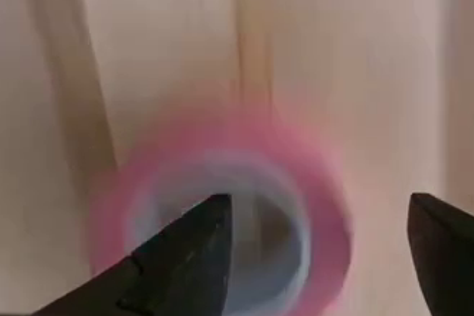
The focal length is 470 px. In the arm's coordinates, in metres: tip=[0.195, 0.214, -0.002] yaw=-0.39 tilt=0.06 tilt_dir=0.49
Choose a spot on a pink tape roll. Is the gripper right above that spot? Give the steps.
Pink tape roll: pixel (242, 133)
Spot straight below the gripper: (325, 196)
Gap right in the image ≈ -0.020 m
Gap up in the image ≈ 0.015 m
Image right, in the arm's axes = (cos(yaw), sin(yaw)) = (cos(-0.39), sin(-0.39)) = (0.925, -0.380)
Image up, in the arm's axes = (-sin(yaw), cos(yaw)) = (0.380, 0.925)
Move = gap right * image right + gap up * image up = -0.020 * (0.925, -0.380) + 0.015 * (0.380, 0.925) = (-0.013, 0.021) m
Target = tip + move = (0.195, 0.214) + (-0.013, 0.021) = (0.182, 0.235) m
Distance to move = sqrt((-0.013)^2 + 0.021^2) = 0.025 m
Lined up (within 0.02 m)? 0.025 >= 0.02, so no
